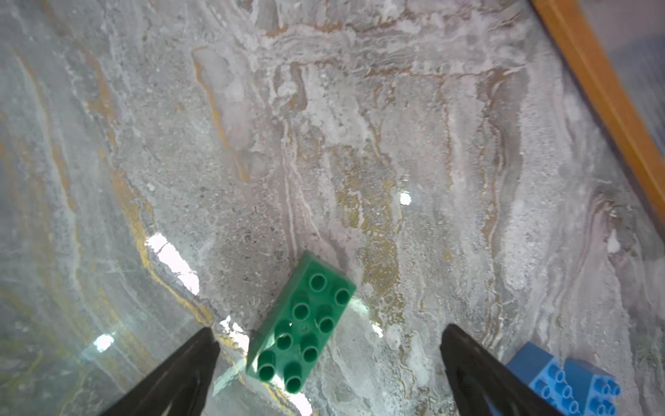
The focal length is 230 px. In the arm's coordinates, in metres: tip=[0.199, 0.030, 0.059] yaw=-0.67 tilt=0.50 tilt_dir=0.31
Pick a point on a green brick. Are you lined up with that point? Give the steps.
Green brick: at (287, 344)
Where the gripper would land: (313, 301)
Offset right in the image ~ -0.014 m
Offset up in the image ~ -0.019 m
Image right, in the arm's axes = (cos(yaw), sin(yaw)) = (cos(-0.67), sin(-0.67)) = (0.784, -0.621)
Image up, in the arm's axes = (-sin(yaw), cos(yaw)) = (0.621, 0.784)
Move = offset right * image right + offset up * image up = -0.014 * (0.784, -0.621) + (-0.019) * (0.621, 0.784) = (-0.023, -0.006) m
New position = tip + move = (0.199, 0.030) + (-0.023, -0.006) = (0.176, 0.024) m
Distance to move = sqrt((-0.023)**2 + (-0.006)**2) = 0.024 m
Lined up (within 0.02 m)? 0.024 >= 0.02, so no
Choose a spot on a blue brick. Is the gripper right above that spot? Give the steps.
Blue brick: at (596, 389)
Where the gripper would land: (313, 301)
Offset right in the image ~ 0.238 m
Offset up in the image ~ -0.100 m
Image right, in the arm's axes = (cos(yaw), sin(yaw)) = (cos(-0.67), sin(-0.67)) = (0.784, -0.621)
Image up, in the arm's axes = (-sin(yaw), cos(yaw)) = (0.621, 0.784)
Move = offset right * image right + offset up * image up = 0.238 * (0.784, -0.621) + (-0.100) * (0.621, 0.784) = (0.124, -0.226) m
New position = tip + move = (0.199, 0.030) + (0.124, -0.226) = (0.323, -0.196) m
Distance to move = sqrt(0.124**2 + (-0.226)**2) = 0.258 m
Lined up (within 0.02 m)? 0.258 >= 0.02, so no
